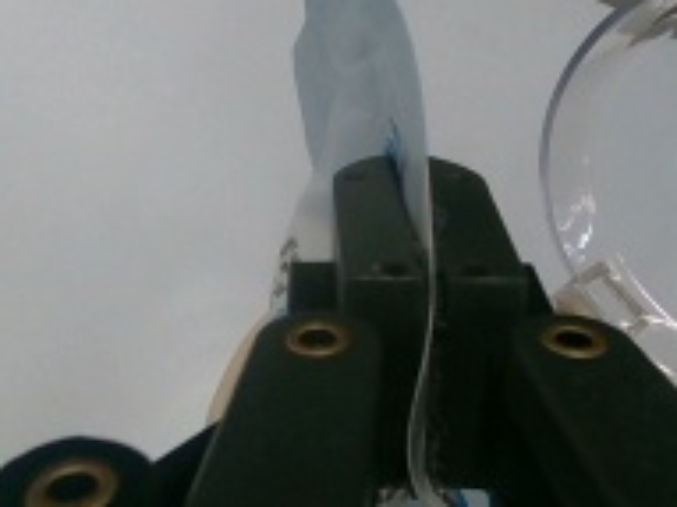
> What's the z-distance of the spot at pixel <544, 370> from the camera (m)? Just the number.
0.074
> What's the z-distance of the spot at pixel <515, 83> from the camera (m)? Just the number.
0.335
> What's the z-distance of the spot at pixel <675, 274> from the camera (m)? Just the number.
0.311
